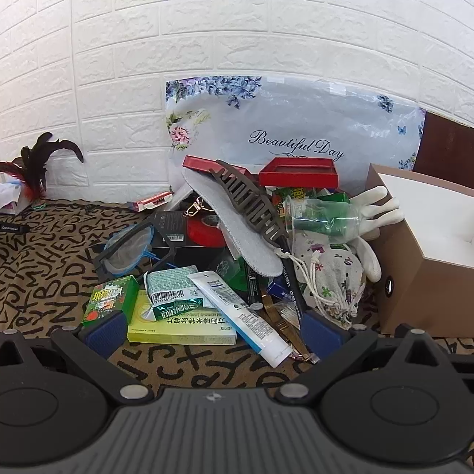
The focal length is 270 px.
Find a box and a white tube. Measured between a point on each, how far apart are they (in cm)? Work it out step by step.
Box: pixel (428, 288), depth ≈ 21.2 cm
White tube: pixel (254, 330), depth ≈ 25.8 cm
Difference in the image plane ≈ 18.5 cm
Depth difference = 25.8 - 21.2 = 4.6 cm
Total distance = √(difference in the image plane² + depth difference²) = √(18.5² + 4.6²) = 19.1 cm
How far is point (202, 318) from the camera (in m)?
0.288
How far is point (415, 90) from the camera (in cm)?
34.4
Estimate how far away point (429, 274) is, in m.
0.202
